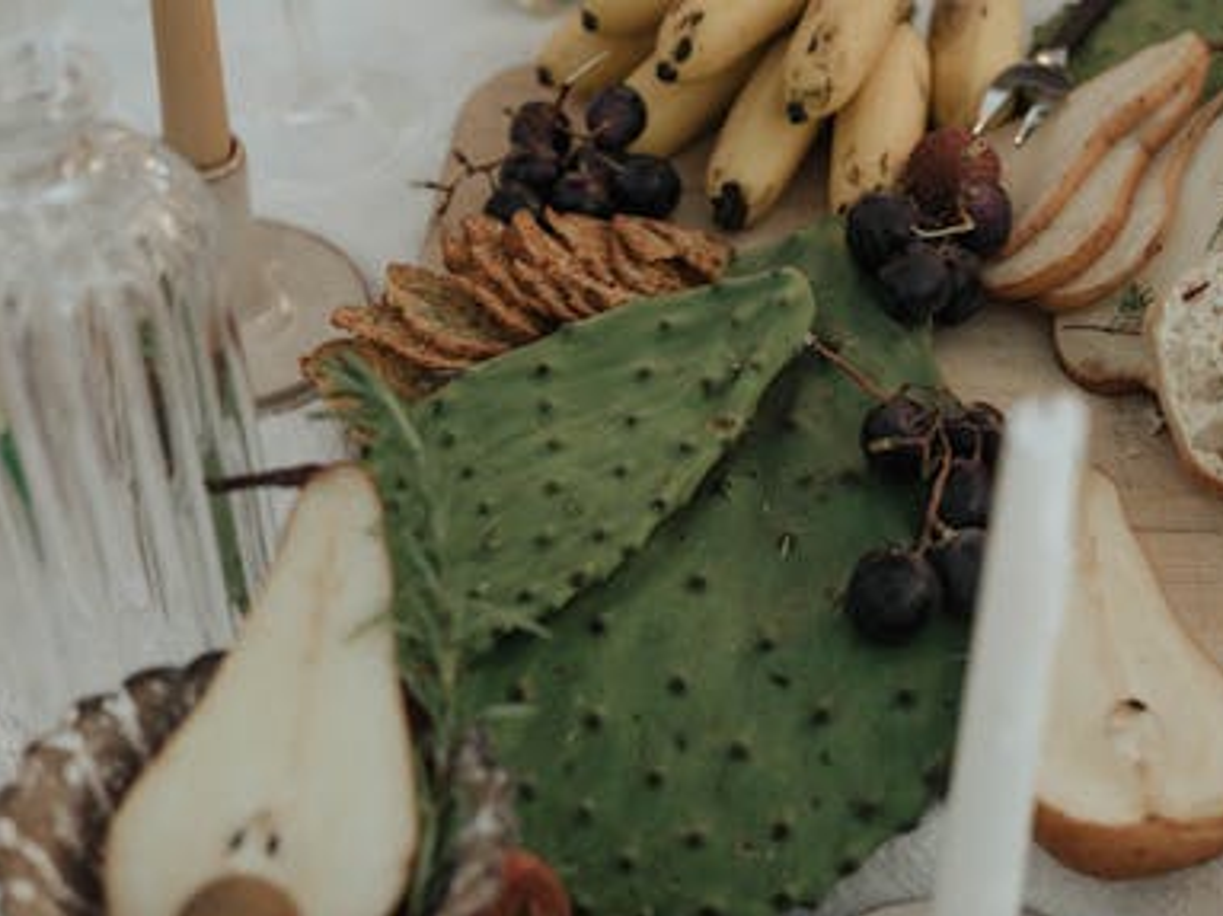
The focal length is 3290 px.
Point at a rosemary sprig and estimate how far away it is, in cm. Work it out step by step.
Location: (426, 623)
Edges: (381, 381), (432, 904)
Size in the image = sqrt((432 - 381)^2 + (904 - 381)^2) = 525 px
Physical size: about 11.9 cm
Depth = focal length * physical size / size in the image = 3290 * 11.9 / 525 = 74.6 cm
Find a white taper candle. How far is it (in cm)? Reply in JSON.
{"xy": [1004, 710], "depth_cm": 68.5}
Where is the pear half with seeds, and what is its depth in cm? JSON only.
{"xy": [282, 773], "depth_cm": 71.5}
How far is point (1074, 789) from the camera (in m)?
0.81
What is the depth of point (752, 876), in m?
0.81
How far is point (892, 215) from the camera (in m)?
0.95
